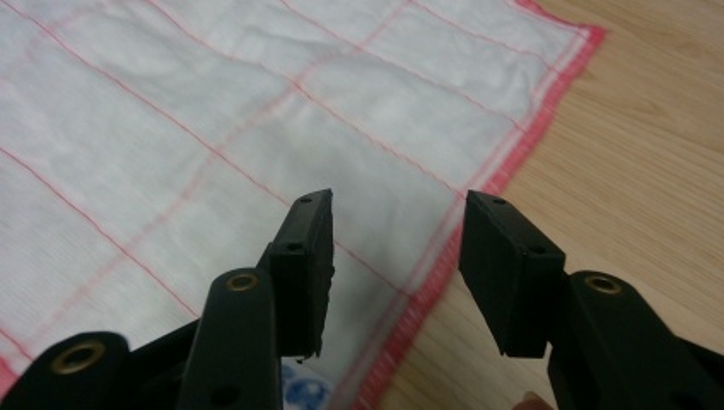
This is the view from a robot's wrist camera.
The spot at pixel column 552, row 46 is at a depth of 19.4 centimeters.
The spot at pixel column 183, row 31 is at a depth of 17.7 centimeters.
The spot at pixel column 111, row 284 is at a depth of 12.3 centimeters.
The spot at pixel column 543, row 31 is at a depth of 19.9 centimeters.
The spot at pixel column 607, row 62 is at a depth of 19.2 centimeters.
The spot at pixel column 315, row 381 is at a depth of 11.5 centimeters.
